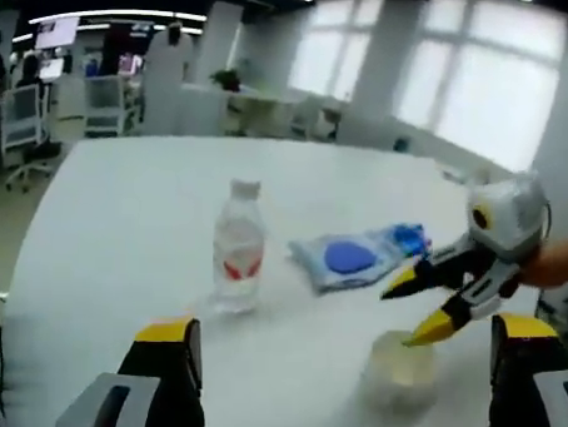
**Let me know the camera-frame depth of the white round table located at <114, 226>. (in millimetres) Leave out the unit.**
427

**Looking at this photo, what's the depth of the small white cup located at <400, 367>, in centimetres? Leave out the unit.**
19.6

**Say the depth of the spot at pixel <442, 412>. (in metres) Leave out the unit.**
0.211

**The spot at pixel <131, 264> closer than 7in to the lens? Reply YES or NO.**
NO

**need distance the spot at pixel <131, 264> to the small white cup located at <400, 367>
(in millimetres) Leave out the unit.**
383

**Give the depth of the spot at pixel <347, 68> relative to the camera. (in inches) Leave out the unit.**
125.8

